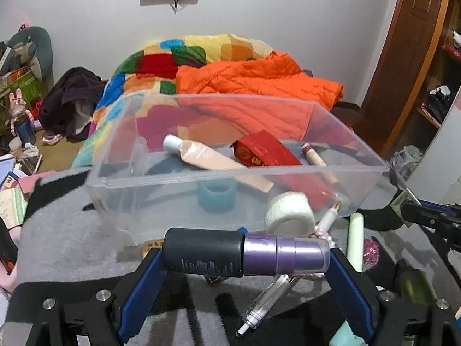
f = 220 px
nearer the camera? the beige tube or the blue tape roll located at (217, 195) blue tape roll
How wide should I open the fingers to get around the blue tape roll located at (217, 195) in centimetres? 2.8
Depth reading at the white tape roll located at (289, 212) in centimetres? 15.1
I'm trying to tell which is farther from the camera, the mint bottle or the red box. red box
